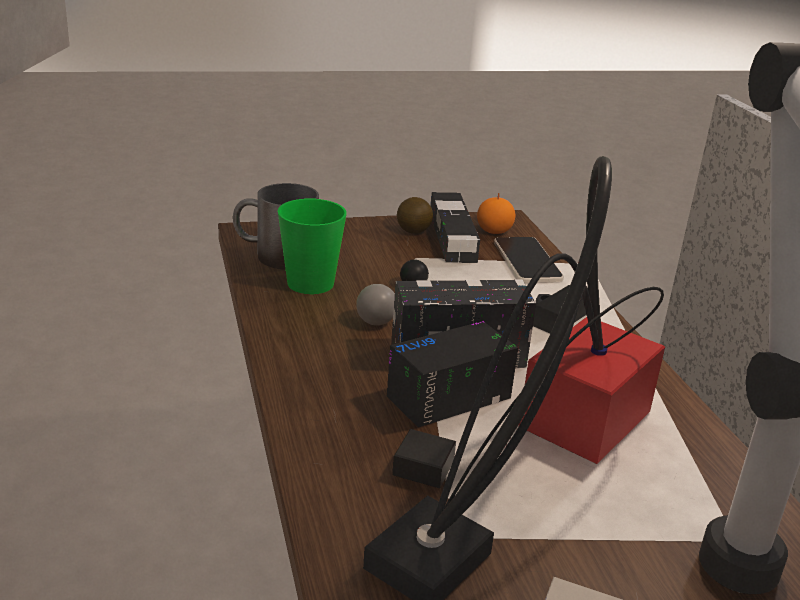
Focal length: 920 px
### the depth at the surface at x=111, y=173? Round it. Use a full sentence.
The estimated depth of the surface at x=111, y=173 from the camera is 3.8 meters.

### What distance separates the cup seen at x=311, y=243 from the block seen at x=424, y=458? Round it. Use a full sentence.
The actual distance between the cup seen at x=311, y=243 and the block seen at x=424, y=458 is close to 0.4 meters.

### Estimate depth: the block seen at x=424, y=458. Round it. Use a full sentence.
In this image, the depth of the block seen at x=424, y=458 is roughly 0.9 meters.

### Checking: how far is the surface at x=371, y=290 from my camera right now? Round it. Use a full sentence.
The range from the camera to the surface at x=371, y=290 is 1.2 meters.

